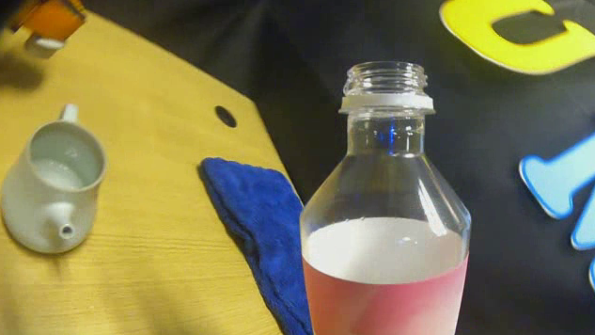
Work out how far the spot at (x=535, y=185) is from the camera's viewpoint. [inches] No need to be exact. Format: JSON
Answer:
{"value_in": 14}
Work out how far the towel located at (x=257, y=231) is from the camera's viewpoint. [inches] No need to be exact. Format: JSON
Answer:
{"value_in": 13}
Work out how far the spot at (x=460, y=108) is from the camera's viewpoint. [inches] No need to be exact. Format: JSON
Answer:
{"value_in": 18}
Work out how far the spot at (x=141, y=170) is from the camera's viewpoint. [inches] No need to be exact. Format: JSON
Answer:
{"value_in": 12}
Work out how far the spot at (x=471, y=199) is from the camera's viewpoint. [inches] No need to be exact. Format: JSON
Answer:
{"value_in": 16}
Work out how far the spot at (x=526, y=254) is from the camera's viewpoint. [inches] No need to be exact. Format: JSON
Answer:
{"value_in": 13}
